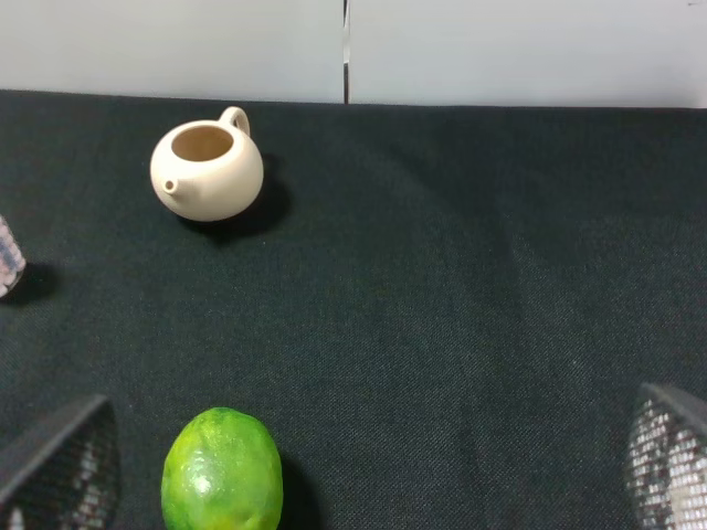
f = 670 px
farther of the green fruit near (221, 469) and the cream teapot near (208, 169) - the cream teapot
which farther the spot at (336, 32) or the spot at (264, 279) - the spot at (336, 32)
the spot at (84, 367) z distance from camera - 17.6 inches
closer to viewer the spot at (552, 41) vs the spot at (417, 363) - the spot at (417, 363)
